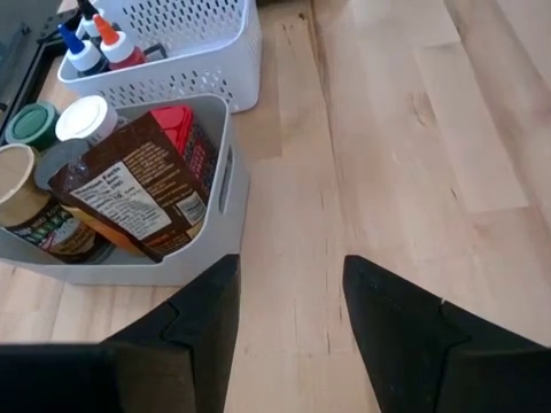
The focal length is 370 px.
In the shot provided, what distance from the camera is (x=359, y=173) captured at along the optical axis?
0.321m

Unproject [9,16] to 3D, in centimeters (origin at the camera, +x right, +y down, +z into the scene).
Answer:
(-196.1, -140.2, 264.5)

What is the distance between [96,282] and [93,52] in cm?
21.5

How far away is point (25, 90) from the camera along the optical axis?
488mm

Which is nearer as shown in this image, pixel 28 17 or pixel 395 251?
pixel 395 251

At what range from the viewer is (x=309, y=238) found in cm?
30.1

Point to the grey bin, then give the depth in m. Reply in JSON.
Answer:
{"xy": [217, 201], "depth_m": 0.252}

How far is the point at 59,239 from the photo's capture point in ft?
0.931

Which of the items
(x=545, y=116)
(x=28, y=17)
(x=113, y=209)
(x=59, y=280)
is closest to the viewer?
(x=113, y=209)

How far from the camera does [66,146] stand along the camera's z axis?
0.251m

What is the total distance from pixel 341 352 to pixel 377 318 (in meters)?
0.186

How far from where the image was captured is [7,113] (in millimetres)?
466

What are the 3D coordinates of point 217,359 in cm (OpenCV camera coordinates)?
(-1.2, 3.2, 7.7)

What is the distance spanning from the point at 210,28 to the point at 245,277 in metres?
0.326

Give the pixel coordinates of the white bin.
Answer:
(181, 52)

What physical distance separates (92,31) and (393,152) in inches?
12.79

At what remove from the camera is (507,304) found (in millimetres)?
245

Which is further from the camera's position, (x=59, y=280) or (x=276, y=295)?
(x=59, y=280)

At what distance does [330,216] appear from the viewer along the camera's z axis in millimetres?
307
